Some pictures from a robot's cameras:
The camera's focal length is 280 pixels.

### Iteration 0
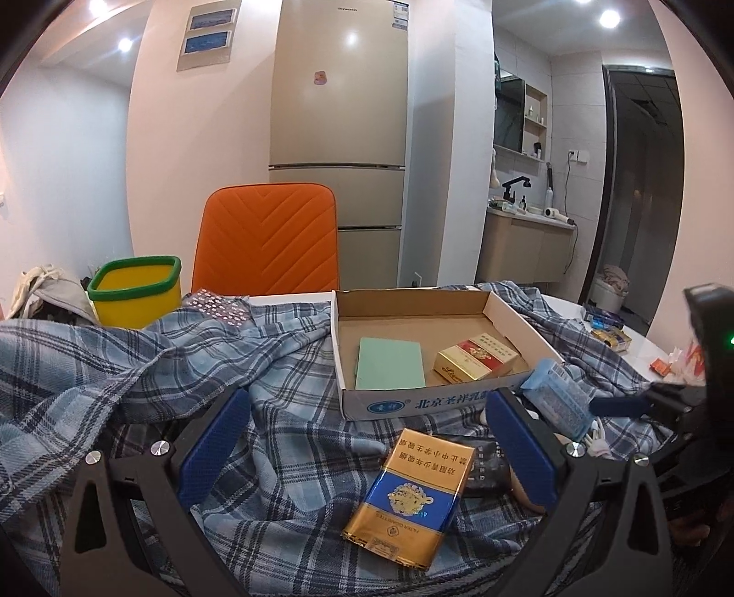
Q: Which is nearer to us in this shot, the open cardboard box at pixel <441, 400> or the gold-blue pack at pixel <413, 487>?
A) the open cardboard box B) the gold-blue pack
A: B)
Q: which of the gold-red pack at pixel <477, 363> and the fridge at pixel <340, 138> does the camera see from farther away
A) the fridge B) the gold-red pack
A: A)
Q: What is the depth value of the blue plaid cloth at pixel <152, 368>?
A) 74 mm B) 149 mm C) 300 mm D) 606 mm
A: B)
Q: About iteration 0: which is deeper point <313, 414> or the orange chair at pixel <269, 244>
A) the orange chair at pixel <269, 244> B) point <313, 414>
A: A)

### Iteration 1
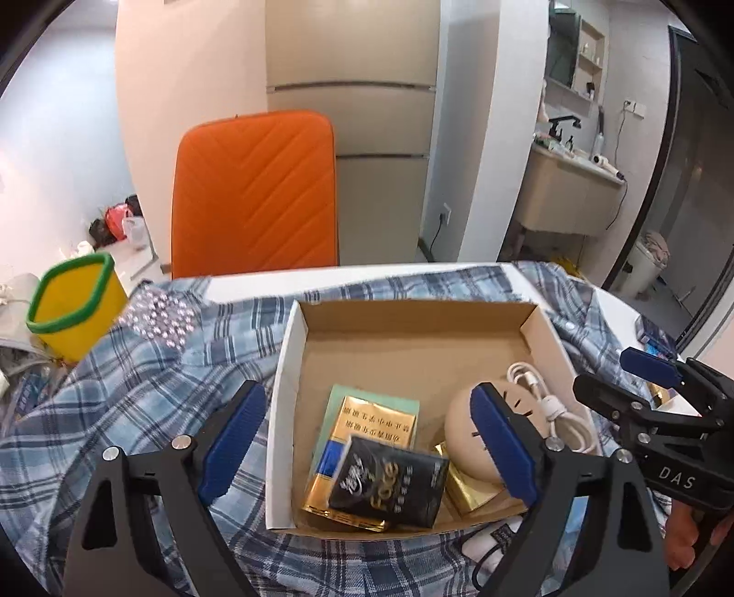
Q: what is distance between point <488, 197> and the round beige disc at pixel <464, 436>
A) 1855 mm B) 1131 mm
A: B)
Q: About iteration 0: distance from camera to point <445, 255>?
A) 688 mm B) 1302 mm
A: B)
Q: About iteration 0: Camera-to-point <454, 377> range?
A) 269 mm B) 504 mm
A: A)
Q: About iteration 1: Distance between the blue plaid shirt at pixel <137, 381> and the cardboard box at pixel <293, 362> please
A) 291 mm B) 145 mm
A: B)
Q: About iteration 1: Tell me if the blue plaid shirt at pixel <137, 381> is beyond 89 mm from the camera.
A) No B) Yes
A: B)
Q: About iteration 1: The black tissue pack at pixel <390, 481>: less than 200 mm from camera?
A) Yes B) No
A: A)
